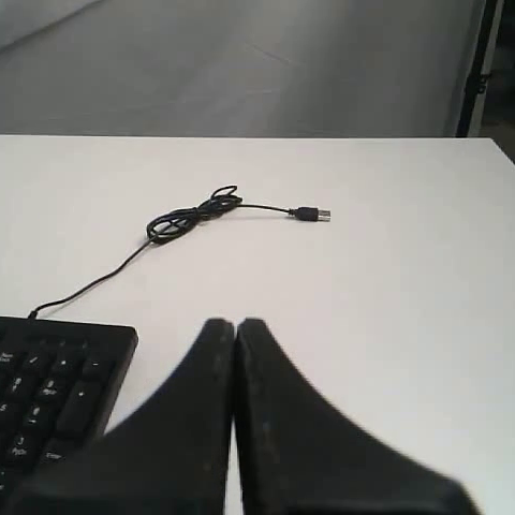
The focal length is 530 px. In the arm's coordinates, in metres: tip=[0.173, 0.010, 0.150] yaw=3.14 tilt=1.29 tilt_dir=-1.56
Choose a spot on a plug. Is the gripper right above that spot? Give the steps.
Plug: pixel (310, 215)
Going straight down, the gripper lands: below the image
Gap right in the image: about 0.073 m
Gap up in the image: about 0.321 m
Image right, in the arm's axes = (cos(yaw), sin(yaw)) = (cos(3.14), sin(3.14)) = (-1.000, 0.002)
Image up, in the arm's axes = (-sin(yaw), cos(yaw)) = (-0.002, -1.000)
Move = gap right * image right + gap up * image up = 0.073 * (-1.000, 0.002) + 0.321 * (-0.002, -1.000) = (-0.074, -0.321) m
New position = tip + move = (0.173, 0.010) + (-0.074, -0.321) = (0.099, -0.311) m
Distance to move = sqrt((-0.074)^2 + (-0.321)^2) = 0.329 m
Lined up (within 0.02 m)? 0.329 >= 0.02, so no
